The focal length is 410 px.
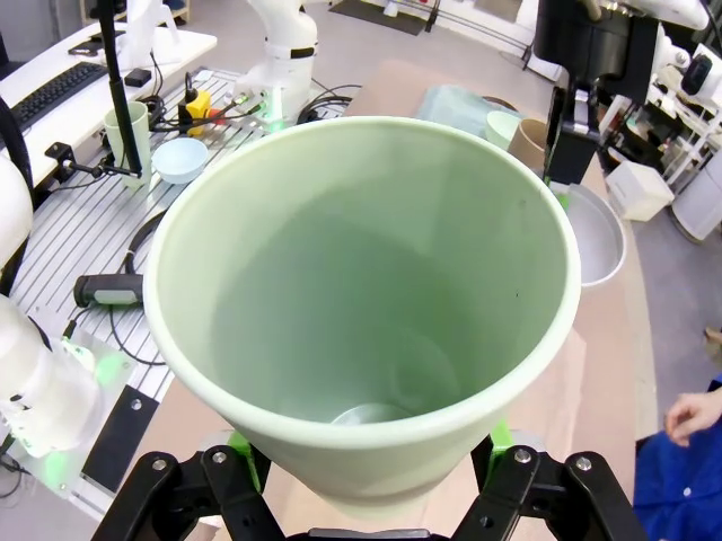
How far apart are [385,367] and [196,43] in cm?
120.0

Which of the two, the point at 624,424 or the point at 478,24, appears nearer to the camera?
the point at 624,424

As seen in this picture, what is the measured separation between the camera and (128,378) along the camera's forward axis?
0.514m

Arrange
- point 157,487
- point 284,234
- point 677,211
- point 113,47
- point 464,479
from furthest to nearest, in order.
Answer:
point 677,211, point 113,47, point 464,479, point 284,234, point 157,487

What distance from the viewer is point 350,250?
13.8 cm

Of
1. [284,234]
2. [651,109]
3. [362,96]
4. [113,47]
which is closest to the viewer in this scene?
[284,234]

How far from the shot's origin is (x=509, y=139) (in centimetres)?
71.5

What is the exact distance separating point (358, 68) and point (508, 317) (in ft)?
9.864

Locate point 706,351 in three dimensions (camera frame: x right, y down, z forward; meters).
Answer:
(2.121, 0.443, 1.889)

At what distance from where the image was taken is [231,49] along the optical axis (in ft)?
8.427

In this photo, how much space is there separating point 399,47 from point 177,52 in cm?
265.1

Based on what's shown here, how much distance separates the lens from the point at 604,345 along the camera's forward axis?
1.806ft

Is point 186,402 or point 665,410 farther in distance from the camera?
point 665,410

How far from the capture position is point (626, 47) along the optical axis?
0.659ft

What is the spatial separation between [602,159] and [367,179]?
330.1 centimetres

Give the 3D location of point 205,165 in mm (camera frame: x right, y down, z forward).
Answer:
(-315, -227, 747)

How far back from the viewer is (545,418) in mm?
449

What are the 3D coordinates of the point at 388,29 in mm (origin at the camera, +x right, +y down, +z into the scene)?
(213, -2318, 3309)

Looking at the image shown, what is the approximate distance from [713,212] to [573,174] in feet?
10.573

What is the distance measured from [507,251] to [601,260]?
0.213 metres

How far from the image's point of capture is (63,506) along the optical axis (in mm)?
871

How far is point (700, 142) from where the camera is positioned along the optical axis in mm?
2202

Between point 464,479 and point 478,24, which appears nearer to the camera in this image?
point 464,479
